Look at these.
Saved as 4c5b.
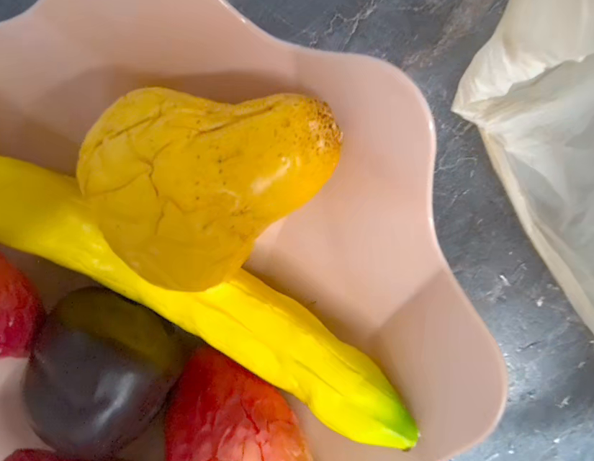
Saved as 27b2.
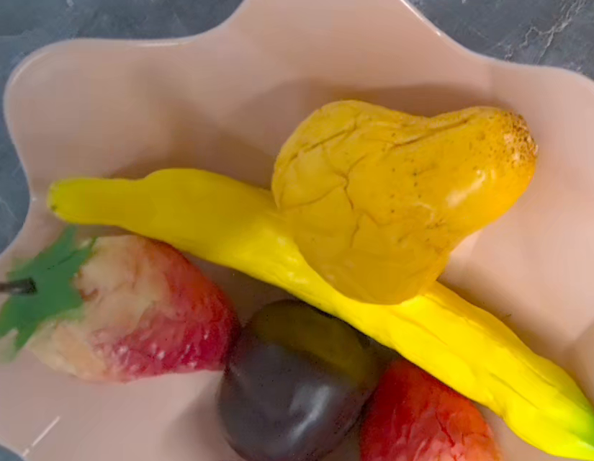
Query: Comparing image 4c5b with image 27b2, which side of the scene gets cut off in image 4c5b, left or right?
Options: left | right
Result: left
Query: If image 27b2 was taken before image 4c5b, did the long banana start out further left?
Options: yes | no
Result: no
